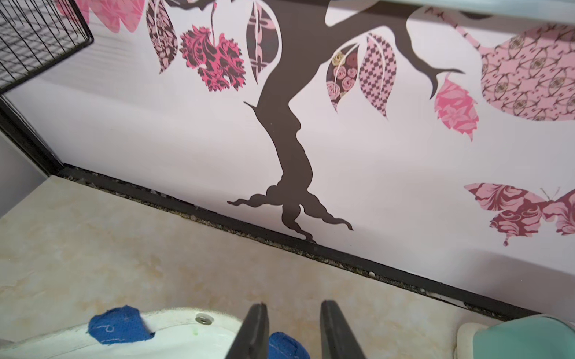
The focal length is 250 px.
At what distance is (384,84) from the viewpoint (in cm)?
26.7

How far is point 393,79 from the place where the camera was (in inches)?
10.25

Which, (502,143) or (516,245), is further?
(516,245)

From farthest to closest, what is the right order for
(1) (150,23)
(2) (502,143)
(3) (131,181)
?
(3) (131,181) > (1) (150,23) > (2) (502,143)

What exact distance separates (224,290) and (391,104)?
38.2 centimetres

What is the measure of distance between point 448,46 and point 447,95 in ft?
0.164

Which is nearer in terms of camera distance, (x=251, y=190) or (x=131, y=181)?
(x=251, y=190)

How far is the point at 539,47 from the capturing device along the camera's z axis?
0.663 feet

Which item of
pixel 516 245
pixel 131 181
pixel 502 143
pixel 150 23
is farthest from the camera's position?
pixel 131 181

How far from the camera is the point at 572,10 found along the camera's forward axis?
15.2 cm

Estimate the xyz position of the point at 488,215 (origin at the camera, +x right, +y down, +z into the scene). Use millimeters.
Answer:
(301, 50, 358)

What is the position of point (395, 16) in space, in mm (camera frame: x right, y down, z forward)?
(98, -138, 218)

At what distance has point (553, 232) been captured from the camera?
1.129 feet

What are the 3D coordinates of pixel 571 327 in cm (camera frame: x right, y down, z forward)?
(29.2, 14.2, 24.4)

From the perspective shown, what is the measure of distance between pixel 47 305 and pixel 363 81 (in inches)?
22.76

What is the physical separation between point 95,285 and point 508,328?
0.624 m

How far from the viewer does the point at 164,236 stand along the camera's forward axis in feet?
1.627

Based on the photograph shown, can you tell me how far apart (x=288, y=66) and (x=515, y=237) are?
419 mm

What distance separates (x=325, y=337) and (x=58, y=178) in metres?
0.725

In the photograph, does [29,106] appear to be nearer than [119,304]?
No

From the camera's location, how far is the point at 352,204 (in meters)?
0.430

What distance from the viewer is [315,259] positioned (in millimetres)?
496

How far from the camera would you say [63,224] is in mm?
505
